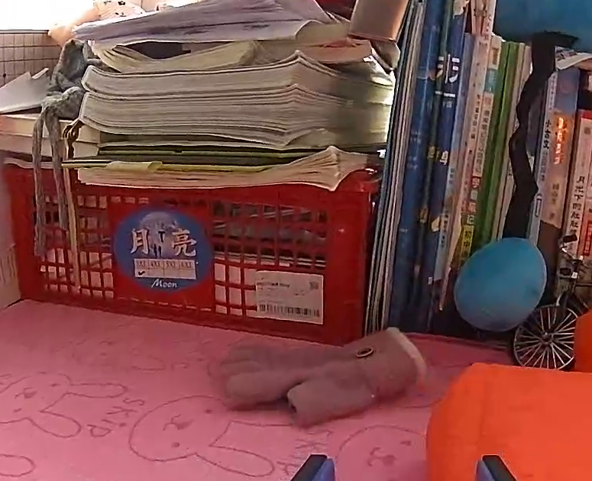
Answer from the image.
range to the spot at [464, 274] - 0.420 m
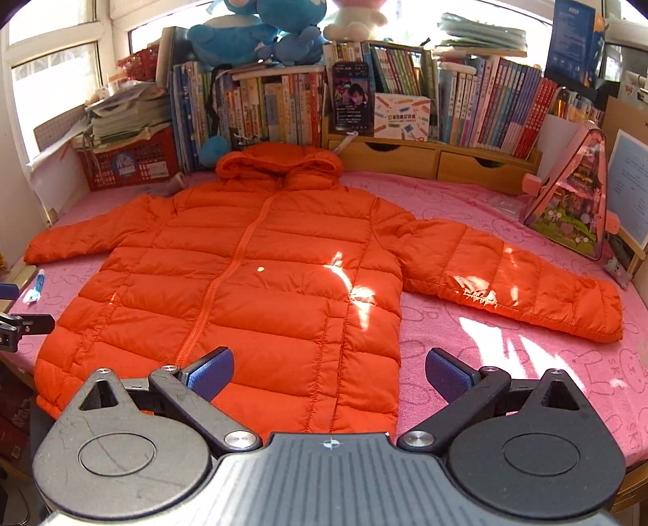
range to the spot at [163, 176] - 0.660 m
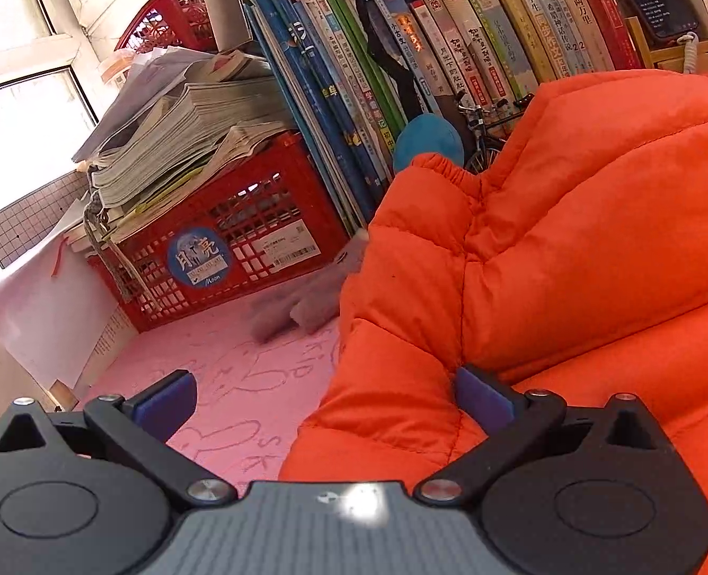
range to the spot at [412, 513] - 0.056 m
